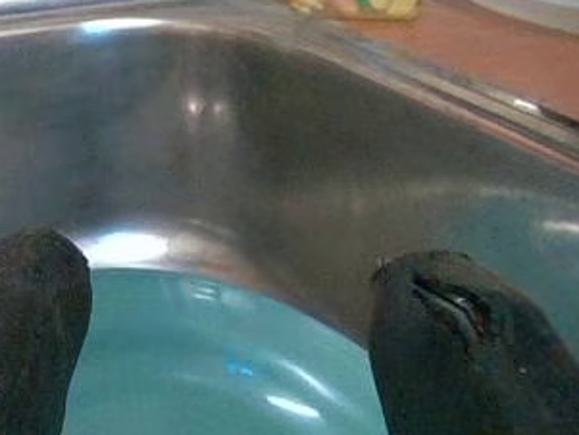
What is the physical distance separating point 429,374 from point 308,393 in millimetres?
258

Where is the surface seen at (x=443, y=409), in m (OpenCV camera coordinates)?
(0.015, 0.019, 0.081)

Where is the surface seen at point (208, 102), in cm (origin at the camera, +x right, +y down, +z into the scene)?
(-4.5, -6.2, 42.6)

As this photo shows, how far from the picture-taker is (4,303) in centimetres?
7.4

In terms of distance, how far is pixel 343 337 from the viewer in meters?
0.36

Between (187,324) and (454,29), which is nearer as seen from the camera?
(187,324)

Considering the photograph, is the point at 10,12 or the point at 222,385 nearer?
the point at 222,385

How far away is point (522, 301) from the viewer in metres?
0.09

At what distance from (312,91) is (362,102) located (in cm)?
3.4

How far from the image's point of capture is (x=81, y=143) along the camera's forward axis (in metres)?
0.43

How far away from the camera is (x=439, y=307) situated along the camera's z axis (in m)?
0.09

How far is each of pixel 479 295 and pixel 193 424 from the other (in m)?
0.24

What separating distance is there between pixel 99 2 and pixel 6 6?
0.06 meters

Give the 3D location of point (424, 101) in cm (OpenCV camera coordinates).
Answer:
(5.4, -4.8, 33.5)

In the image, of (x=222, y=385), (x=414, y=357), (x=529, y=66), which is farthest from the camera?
(x=529, y=66)

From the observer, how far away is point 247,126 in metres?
0.42

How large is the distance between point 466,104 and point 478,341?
0.26m

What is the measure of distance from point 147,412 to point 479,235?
0.15 m

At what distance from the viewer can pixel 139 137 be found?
435 millimetres

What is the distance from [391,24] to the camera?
0.46 meters

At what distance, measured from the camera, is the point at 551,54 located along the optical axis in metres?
0.41

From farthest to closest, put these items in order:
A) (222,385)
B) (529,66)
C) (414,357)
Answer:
(529,66) → (222,385) → (414,357)

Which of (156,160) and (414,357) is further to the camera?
(156,160)
